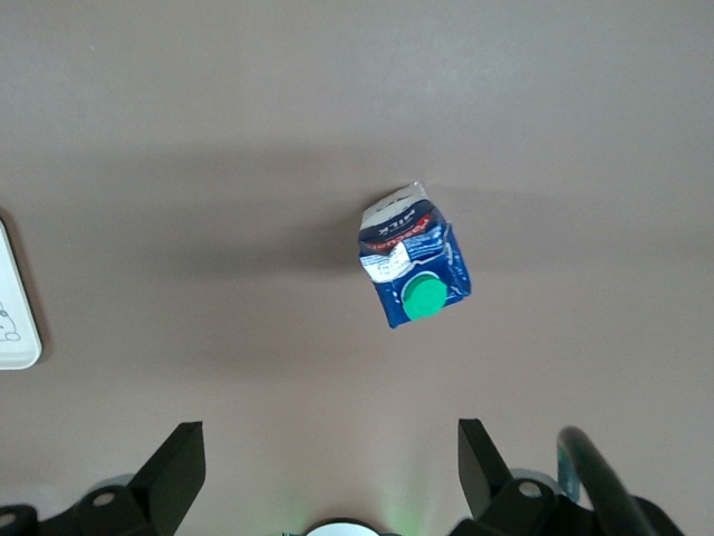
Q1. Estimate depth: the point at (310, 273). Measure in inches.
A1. 20 in

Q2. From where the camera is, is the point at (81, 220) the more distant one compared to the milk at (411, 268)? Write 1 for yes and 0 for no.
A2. 1

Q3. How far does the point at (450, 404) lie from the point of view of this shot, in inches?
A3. 23 in

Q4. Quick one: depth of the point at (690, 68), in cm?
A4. 44 cm

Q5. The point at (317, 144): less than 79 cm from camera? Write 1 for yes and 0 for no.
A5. 1

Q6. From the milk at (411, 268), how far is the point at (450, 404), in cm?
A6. 34 cm

